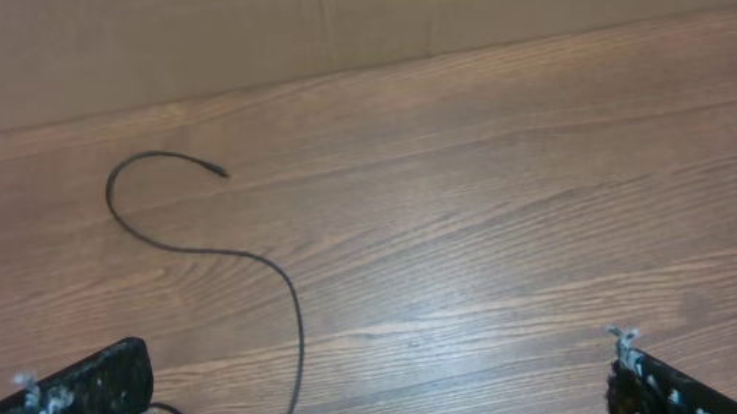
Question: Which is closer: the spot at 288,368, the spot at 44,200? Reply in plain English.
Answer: When the spot at 288,368 and the spot at 44,200 are compared by distance to the camera, the closer is the spot at 288,368.

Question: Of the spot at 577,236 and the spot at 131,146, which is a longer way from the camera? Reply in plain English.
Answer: Ranking the spot at 577,236 and the spot at 131,146 by depth, the farther comes out as the spot at 131,146.

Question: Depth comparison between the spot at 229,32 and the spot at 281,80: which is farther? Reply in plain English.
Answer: Measured from the camera, the farther of the spot at 229,32 and the spot at 281,80 is the spot at 281,80.

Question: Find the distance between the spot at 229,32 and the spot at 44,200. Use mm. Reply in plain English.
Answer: Measured in 3D, the distance from the spot at 229,32 to the spot at 44,200 is 337 millimetres.

